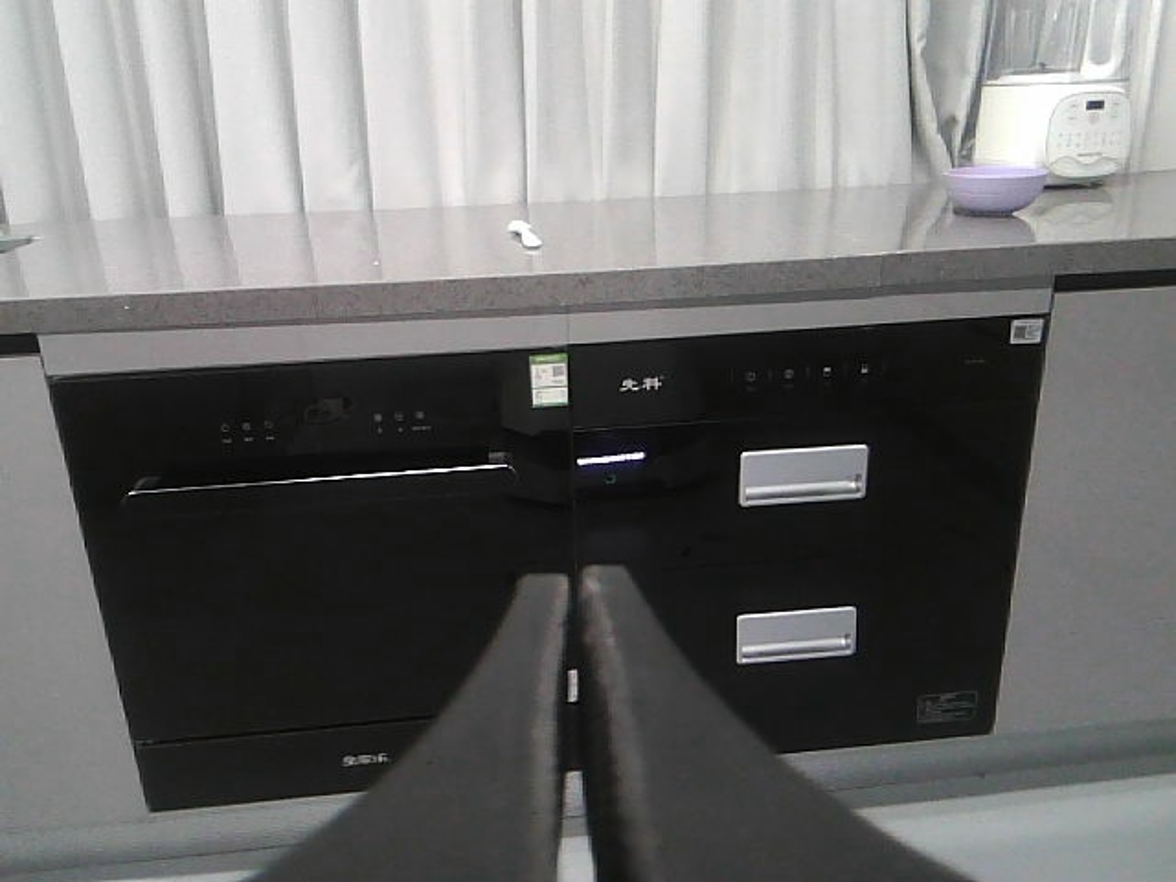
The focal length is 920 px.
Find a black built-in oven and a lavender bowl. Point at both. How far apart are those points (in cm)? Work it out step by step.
Black built-in oven: at (805, 495), depth ≈ 118.0 cm
Lavender bowl: at (978, 188), depth ≈ 124.3 cm
Difference in the image plane ≈ 47.5 cm
Depth difference = 124.3 - 118.0 = 6.3 cm
Distance = √(difference in the image plane² + depth difference²) = √(47.5² + 6.3²) = 47.9 cm
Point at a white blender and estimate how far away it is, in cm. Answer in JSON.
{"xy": [1055, 109], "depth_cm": 145.2}
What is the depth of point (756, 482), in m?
1.167
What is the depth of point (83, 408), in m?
1.048
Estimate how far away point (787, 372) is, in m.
1.118
